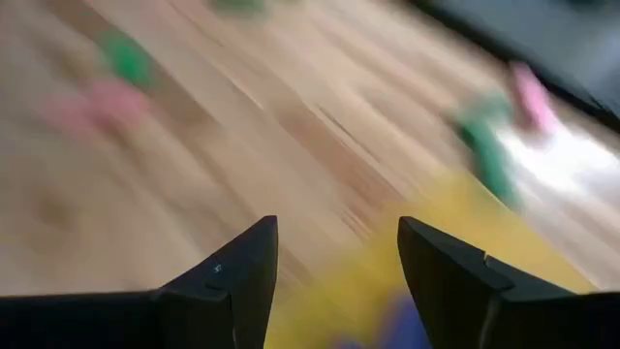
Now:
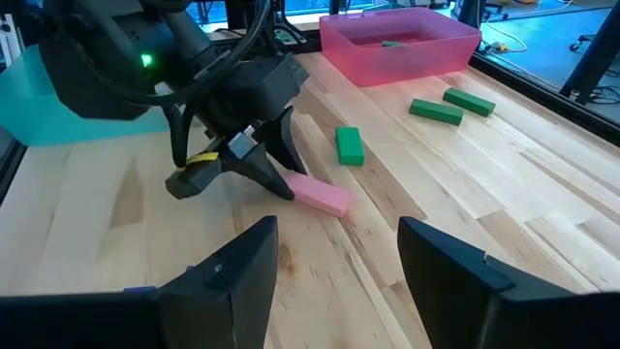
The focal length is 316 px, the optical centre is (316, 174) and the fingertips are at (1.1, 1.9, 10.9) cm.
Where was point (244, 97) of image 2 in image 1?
out of view
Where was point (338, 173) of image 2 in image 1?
[111, 81]
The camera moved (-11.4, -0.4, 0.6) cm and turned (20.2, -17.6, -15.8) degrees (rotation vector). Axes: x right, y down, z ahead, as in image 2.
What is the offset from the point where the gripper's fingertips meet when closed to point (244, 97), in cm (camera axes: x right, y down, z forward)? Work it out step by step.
Match in image 1: out of view, so can't triangulate
Estimated depth ≈ 25.2 cm
Right of the camera = (x - centre x) × depth / focal length = (244 - 316) × 25.2 / 316 = -5.7 cm
Down from the camera = (y - centre y) × depth / focal length = (97 - 174) × 25.2 / 316 = -6.1 cm
From the fingertips = (right, down, depth) - fingertips = (-5.7, -6.1, 25.2) - (1.1, 1.9, 10.9) = (-6.8, -8.0, 14.3) cm
Is that point where the fingertips would close? no
